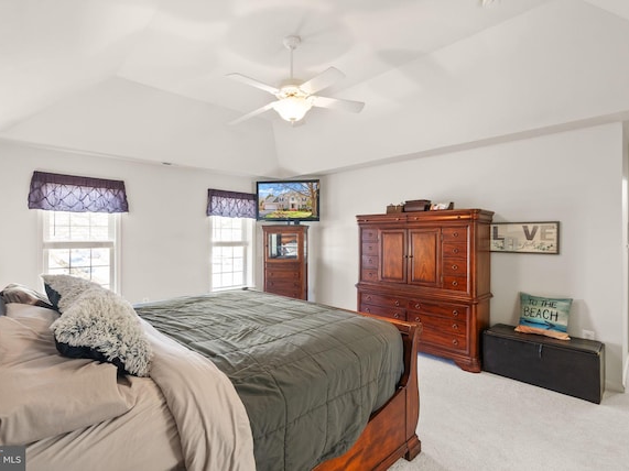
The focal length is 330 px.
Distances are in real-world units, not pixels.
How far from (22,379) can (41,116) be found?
3.28 m

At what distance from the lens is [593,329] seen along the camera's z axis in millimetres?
3140

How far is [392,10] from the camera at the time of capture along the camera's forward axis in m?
2.39

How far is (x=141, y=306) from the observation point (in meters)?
2.49

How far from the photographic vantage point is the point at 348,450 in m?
1.58

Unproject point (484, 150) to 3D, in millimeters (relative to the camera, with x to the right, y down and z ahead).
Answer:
(1905, -963, 3785)

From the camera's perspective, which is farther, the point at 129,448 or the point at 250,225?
the point at 250,225

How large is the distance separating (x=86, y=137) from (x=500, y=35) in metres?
4.04

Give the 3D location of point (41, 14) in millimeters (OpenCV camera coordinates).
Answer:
(-1338, -1080, 1554)

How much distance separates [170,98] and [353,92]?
2042mm

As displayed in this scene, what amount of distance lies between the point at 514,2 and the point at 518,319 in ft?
9.50

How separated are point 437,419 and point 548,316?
5.46 feet

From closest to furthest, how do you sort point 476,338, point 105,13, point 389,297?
point 105,13 → point 476,338 → point 389,297

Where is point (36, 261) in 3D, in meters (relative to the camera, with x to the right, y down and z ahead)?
(-3.09, 0.29, 3.53)

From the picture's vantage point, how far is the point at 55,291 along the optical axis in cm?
158

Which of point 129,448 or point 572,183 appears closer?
point 129,448

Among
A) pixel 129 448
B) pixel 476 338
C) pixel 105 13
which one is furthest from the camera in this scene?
pixel 476 338

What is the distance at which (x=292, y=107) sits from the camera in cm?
260

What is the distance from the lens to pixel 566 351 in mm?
2886

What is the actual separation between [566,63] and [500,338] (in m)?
2.44

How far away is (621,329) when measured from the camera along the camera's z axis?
3018 millimetres

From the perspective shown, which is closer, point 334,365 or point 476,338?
point 334,365

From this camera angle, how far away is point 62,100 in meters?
3.12
